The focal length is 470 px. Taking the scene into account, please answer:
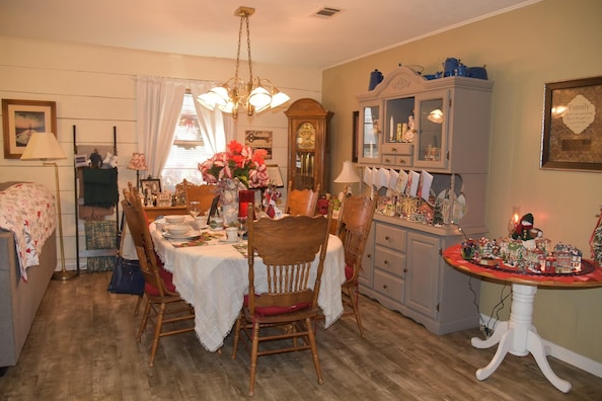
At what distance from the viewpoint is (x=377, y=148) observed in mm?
4349

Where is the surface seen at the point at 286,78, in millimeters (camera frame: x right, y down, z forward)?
(-186, -1550, 5953)

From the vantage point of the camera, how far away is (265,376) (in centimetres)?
290

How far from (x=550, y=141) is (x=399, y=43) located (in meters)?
1.96

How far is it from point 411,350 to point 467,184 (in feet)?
4.37

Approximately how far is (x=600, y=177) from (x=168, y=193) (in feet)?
13.4

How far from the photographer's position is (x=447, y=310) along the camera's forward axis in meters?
3.62

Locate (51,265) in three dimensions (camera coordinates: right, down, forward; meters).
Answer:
(-2.39, 0.63, 4.47)

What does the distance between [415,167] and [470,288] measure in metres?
1.07

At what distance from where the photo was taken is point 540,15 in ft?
10.7

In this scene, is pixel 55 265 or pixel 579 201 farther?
pixel 55 265

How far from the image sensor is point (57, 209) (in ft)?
16.3

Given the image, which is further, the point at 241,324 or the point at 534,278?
the point at 241,324

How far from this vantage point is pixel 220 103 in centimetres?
357

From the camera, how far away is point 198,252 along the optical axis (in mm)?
2767

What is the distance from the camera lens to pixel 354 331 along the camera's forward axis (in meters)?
3.63

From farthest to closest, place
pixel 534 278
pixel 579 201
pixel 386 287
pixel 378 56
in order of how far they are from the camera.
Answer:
pixel 378 56, pixel 386 287, pixel 579 201, pixel 534 278

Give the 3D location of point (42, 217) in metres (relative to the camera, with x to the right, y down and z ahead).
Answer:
(-2.12, 0.14, 3.83)

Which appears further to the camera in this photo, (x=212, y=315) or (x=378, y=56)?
(x=378, y=56)

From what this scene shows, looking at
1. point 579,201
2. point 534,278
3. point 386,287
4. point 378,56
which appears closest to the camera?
point 534,278

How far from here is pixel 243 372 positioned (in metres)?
2.94

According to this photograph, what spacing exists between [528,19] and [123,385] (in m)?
3.64

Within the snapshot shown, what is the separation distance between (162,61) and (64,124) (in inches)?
50.3
